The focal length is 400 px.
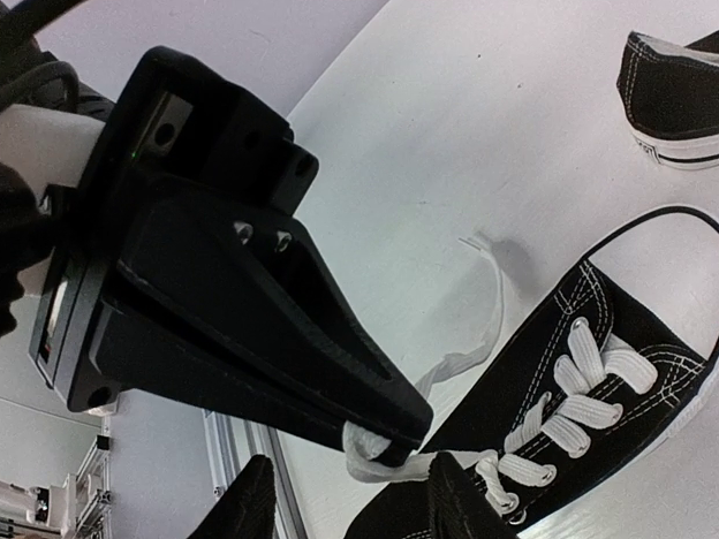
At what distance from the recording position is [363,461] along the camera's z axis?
82 millimetres

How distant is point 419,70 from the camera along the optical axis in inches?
14.15

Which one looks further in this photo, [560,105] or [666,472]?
[560,105]

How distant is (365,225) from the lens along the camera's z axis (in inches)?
12.94

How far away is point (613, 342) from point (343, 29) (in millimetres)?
552

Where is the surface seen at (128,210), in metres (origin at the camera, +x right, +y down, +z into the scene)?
(-0.051, -0.013, 0.077)

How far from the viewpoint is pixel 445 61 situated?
0.338 metres

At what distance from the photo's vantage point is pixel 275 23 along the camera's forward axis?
0.478 m

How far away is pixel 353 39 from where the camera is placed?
0.528 meters

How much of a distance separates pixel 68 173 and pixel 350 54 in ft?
1.626

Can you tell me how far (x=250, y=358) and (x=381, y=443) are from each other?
0.034 m

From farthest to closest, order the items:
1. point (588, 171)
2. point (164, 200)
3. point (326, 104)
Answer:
point (326, 104)
point (588, 171)
point (164, 200)

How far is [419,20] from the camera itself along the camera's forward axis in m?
0.403

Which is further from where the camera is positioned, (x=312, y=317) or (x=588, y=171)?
(x=588, y=171)

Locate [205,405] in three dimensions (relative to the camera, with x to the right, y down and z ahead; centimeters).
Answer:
(-3.4, 3.0, 8.0)

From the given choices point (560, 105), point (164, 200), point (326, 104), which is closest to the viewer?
point (164, 200)

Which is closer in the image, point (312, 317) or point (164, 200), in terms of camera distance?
point (164, 200)

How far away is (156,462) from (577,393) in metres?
0.526

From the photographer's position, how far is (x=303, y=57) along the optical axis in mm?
524

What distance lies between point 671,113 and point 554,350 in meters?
0.128

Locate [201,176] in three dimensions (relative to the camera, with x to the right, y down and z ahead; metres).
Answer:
(-0.043, -0.025, 0.100)

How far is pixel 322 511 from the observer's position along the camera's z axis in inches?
9.65

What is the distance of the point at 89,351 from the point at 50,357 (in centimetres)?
2.1
